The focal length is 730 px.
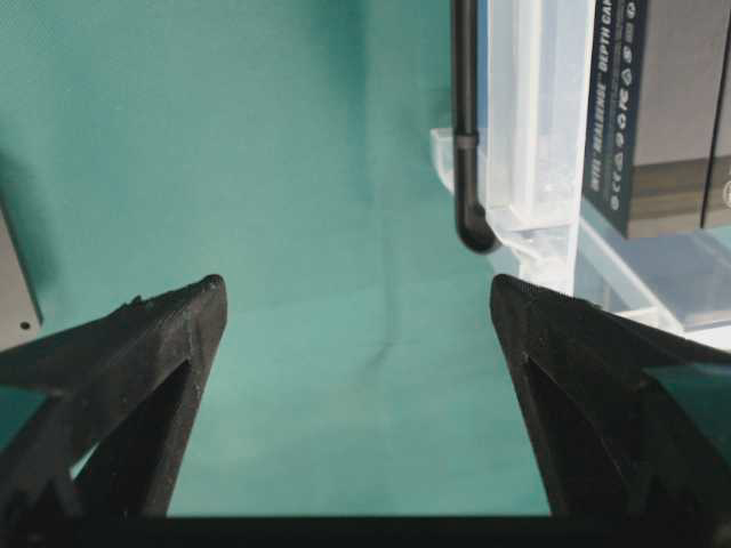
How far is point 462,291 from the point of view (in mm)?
423

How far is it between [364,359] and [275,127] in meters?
0.154

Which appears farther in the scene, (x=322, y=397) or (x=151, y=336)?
(x=322, y=397)

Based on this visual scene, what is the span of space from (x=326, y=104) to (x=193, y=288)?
218 millimetres

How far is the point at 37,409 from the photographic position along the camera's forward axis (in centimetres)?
9.6

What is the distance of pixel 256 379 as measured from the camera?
1.421ft

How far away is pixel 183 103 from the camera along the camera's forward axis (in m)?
0.346

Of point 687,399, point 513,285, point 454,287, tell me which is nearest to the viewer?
point 687,399

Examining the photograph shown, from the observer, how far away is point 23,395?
0.098 metres

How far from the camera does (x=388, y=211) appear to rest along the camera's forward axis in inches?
15.35

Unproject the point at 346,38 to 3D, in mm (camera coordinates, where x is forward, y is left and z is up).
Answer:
(342, 4, 109)

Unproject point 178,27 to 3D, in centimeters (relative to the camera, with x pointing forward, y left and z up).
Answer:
(32.9, 8.0, 10.9)

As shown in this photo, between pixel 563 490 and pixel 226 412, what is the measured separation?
34.1 centimetres

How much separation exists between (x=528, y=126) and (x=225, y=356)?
0.868 feet

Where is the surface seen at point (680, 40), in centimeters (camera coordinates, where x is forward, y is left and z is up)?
(24.9, -11.2, 7.9)

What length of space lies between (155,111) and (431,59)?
13.4 cm

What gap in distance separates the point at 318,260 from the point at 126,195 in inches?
4.16

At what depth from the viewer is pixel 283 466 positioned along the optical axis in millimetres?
470

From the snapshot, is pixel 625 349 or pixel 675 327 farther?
pixel 675 327

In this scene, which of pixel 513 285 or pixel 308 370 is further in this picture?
pixel 308 370

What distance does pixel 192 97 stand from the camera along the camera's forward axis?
0.345m

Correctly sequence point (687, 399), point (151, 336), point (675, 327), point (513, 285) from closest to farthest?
point (687, 399)
point (151, 336)
point (513, 285)
point (675, 327)

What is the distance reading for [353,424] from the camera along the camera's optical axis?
0.462 meters
